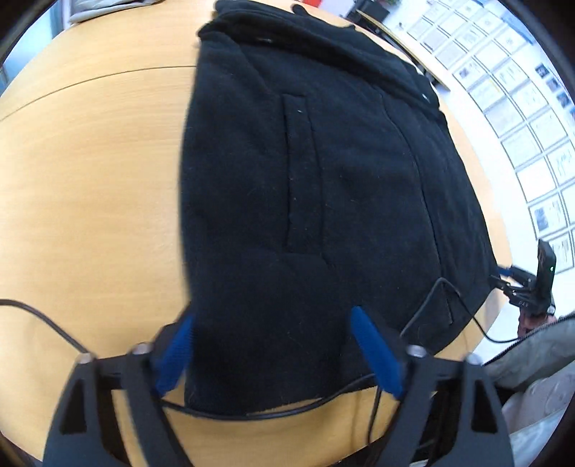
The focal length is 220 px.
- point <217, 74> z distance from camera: 0.144 metres
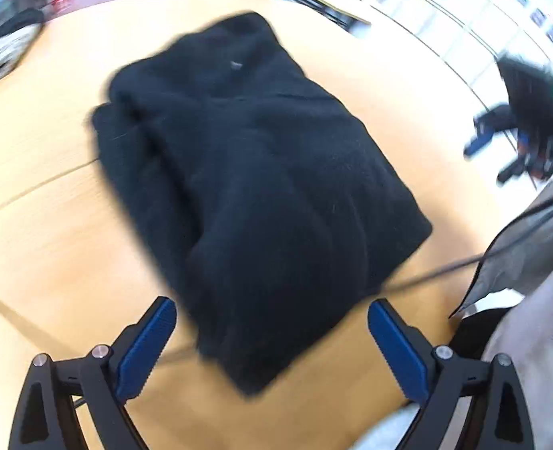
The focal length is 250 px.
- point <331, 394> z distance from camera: 0.204 metres
